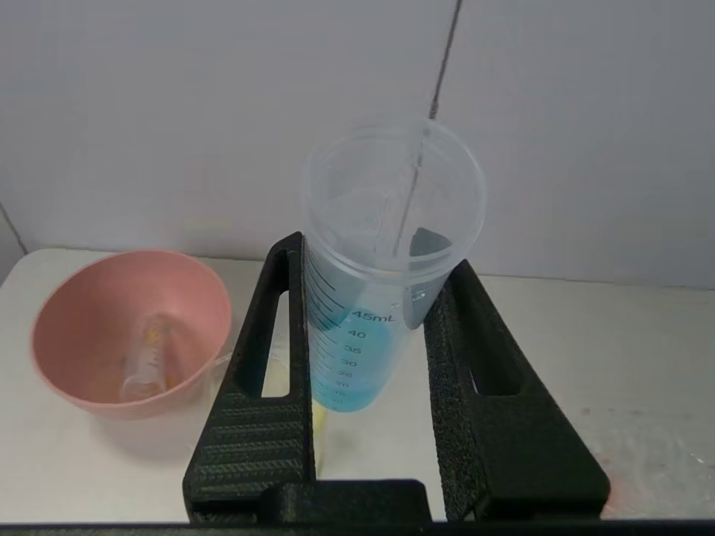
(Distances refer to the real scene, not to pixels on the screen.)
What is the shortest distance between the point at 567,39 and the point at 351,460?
0.359 metres

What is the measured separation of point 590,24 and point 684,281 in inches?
13.44

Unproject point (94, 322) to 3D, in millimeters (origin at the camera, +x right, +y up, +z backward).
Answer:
(-229, -48, -403)

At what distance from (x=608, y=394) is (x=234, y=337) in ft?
1.159

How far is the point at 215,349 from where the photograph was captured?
15.64 inches

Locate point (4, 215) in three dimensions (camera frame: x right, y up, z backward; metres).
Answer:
(-0.362, 0.054, -0.463)

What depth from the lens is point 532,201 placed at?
0.465 m

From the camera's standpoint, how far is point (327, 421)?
0.413m

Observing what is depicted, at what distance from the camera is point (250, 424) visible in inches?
2.92

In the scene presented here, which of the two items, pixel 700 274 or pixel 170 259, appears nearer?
pixel 170 259

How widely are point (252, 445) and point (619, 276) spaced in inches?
22.27

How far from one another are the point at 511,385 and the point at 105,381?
399 mm

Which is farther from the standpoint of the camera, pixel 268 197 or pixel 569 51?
pixel 268 197

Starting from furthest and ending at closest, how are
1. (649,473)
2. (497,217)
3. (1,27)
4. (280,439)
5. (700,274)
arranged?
(700,274) → (497,217) → (649,473) → (1,27) → (280,439)

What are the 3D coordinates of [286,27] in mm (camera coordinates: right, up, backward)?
(-51, 173, -340)

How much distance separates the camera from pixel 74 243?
0.496 metres

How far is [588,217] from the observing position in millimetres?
481

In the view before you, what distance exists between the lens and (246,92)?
37.5 centimetres

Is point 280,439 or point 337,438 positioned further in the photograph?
point 337,438

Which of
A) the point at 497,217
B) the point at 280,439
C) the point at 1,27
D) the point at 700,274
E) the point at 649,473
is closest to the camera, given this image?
the point at 280,439

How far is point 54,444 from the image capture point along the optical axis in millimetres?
373

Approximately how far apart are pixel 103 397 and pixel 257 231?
209mm

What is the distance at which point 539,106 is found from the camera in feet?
1.285
